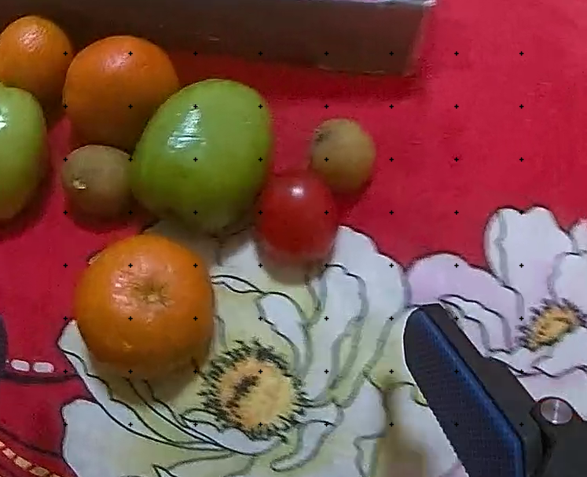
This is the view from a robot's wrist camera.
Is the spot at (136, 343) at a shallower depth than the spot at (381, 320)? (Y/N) Y
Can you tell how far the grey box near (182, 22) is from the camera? 16.3 cm or so.
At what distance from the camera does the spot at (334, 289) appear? Maybe 15.1 cm.
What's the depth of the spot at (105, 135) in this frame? 15.4 cm, roughly.
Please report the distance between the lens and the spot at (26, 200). That's 15.0 cm.
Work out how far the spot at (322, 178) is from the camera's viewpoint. Close to 15.4 cm.
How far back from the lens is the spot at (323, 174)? The spot at (323, 174) sits about 15.5 cm away.
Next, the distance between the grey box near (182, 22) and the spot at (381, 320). Estimated: 12.6 cm.
